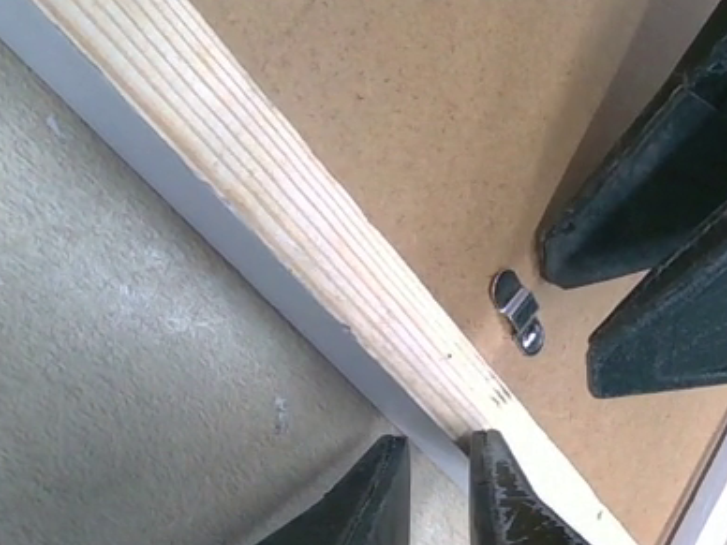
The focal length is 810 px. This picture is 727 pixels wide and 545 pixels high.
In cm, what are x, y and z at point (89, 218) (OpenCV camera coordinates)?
(-3.8, -0.8, 12.1)

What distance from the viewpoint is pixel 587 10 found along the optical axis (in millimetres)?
162

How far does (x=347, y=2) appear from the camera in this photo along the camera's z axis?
0.129 meters

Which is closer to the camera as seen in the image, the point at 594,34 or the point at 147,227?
the point at 147,227

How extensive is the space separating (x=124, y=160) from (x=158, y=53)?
24 mm

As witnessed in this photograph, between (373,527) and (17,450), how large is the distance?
0.055 metres

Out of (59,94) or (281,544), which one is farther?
(59,94)

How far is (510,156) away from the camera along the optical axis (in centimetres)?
15.4

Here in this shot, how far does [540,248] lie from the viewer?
0.161 metres

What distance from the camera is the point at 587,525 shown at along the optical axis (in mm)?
171

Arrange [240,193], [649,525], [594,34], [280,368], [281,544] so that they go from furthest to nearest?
[649,525]
[594,34]
[280,368]
[240,193]
[281,544]

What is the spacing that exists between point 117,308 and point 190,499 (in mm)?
35

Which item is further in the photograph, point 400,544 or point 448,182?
point 448,182

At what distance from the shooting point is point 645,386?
0.135 metres

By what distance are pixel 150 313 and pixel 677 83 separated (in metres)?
0.097

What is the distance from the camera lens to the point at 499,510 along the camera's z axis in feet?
0.326

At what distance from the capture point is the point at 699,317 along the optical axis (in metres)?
0.126

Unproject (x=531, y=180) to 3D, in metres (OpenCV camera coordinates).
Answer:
(0.034, -0.018, 0.158)

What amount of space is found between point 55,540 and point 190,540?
0.022m

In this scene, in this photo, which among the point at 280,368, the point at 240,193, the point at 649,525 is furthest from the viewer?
the point at 649,525

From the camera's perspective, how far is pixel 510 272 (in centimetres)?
15.8

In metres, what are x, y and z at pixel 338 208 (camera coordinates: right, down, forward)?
(-0.003, -0.009, 0.122)
